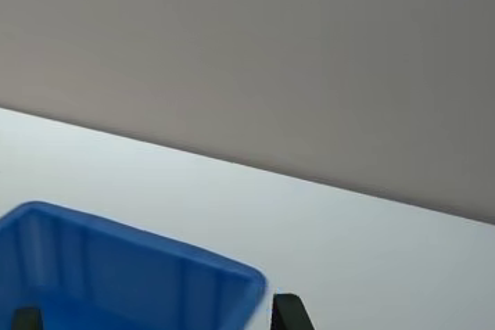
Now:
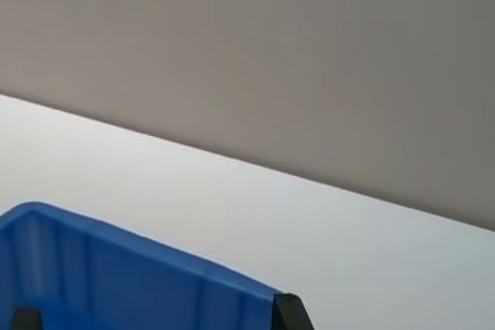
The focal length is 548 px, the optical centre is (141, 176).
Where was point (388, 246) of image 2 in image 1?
[353, 230]
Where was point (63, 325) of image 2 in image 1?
[64, 309]
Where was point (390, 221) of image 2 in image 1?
[354, 208]
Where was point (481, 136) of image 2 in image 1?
[431, 129]
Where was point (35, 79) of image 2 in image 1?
[25, 90]
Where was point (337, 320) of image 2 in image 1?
[307, 296]
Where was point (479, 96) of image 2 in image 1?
[427, 93]
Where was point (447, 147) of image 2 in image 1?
[402, 140]
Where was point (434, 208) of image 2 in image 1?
[394, 195]
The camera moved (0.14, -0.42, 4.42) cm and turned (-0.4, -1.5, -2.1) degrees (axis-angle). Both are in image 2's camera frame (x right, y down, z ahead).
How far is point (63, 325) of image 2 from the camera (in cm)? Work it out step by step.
Match in image 1: (64, 309)
Lens distortion: small
With the camera's turn undone = (64, 309) rotated by (0.4, 1.5, 2.1) degrees = (74, 302)
Shift in y = 302 - 325 = -23 px
Pixels from centre = 302 - 176 = 126 px
Depth = (focal length * move down - pixels from centre * move ahead) / shift = (548 * (-0.42) - 126 * 4.42) / (-23) = (-230.16 - 556.92) / (-23) = -787.08 / (-23) = 34.2 cm
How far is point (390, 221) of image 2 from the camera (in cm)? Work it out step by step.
Match in image 1: (354, 208)
Lens distortion: small
With the camera's turn undone = (354, 208) rotated by (0.4, 1.5, 2.1) degrees = (369, 213)
Shift in x = 369 - 390 = -21 px
Pixels from centre = 369 - 141 = 228 px
Depth = (focal length * move right - pixels from centre * move ahead) / shift = (548 * 0.14 - 228 * 4.42) / (-21) = (76.72 - 1007.76) / (-21) = -931.04 / (-21) = 44.3 cm
